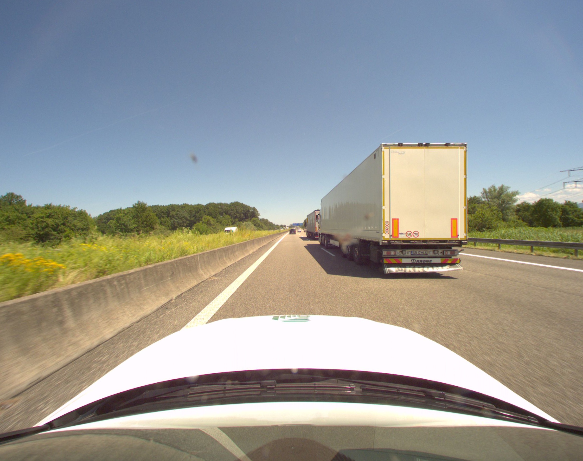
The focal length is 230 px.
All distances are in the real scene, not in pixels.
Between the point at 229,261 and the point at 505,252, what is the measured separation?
51.0 ft

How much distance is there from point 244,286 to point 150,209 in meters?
72.0

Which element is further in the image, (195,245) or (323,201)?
(323,201)

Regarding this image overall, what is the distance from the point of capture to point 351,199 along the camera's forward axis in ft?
34.2

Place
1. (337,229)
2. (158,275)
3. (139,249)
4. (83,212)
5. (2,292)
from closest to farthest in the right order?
1. (2,292)
2. (158,275)
3. (139,249)
4. (337,229)
5. (83,212)

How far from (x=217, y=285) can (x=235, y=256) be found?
489cm

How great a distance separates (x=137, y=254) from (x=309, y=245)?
1668 cm

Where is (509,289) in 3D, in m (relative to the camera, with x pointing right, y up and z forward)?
(5.19, -1.38, 5.64)

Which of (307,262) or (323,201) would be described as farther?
(323,201)

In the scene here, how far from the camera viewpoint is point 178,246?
6.99 meters

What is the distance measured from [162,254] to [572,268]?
13.9 meters

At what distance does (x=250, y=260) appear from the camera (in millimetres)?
11541

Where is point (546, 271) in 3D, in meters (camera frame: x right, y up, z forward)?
(8.66, -1.36, 8.06)

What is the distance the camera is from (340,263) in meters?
10.1

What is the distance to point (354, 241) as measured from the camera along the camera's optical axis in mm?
10313

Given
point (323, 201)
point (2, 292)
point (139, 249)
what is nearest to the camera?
point (2, 292)

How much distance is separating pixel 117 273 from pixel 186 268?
2.16 metres

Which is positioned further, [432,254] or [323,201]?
[323,201]

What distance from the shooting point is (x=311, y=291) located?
574 centimetres

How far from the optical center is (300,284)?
6412 mm

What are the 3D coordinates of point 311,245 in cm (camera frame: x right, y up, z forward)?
(181, -136, 2110)

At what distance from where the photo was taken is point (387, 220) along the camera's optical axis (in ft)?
21.6

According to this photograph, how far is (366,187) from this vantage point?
8276mm
